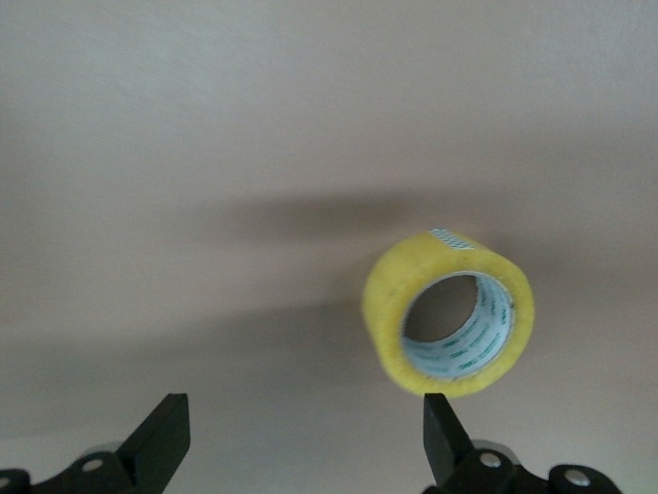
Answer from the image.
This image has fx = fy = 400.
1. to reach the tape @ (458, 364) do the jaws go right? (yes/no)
yes
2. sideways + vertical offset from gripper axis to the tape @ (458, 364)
right 99 millimetres, then down 28 millimetres
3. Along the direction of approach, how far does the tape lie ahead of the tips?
115 millimetres
